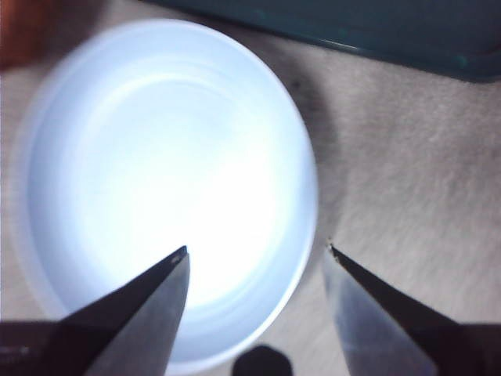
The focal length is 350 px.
Centering the tool tip on the dark green tray near [446, 37] calls for a sideways translation of 0.09 m to the right.
Counting only the direction the gripper points, the dark green tray near [446, 37] is ahead of the jaw tips by 0.08 m.
Measured in the wrist cam image, the dark green tray near [446, 37]'s vertical distance from the end effector's aim line is 0.08 m up.
